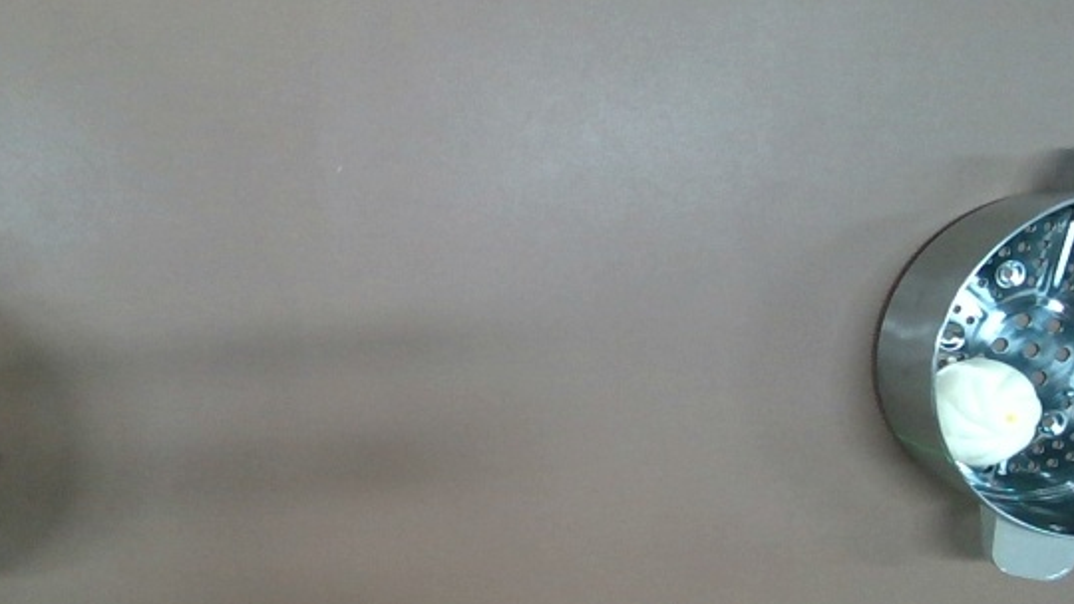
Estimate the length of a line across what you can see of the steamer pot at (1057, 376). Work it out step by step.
Real span ~ 24.4 cm
Edges: (983, 207), (983, 543)
Span in pixels = 543 - 207 = 336 px
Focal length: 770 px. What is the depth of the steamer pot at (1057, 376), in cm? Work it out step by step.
Distance from the camera = focal length * real span / span in pixels = 770 * 24.4 / 336 = 55.9 cm
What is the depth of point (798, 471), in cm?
60.2
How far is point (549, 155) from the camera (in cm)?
56.7
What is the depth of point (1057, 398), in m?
0.580
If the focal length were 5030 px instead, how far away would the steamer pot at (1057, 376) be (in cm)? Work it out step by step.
Distance from the camera = focal length * real span / span in pixels = 5030 * 24.4 / 336 = 365.3 cm
